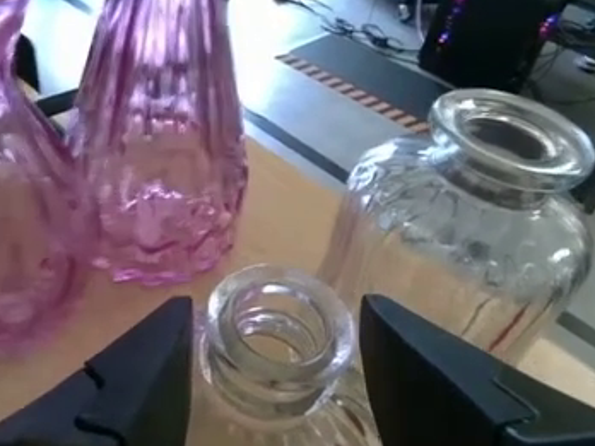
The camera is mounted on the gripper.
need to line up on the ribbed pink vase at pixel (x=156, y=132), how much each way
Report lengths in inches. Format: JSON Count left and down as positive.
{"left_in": 1.3, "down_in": -0.8}
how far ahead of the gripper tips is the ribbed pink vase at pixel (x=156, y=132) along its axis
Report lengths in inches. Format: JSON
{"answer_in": 3.1}
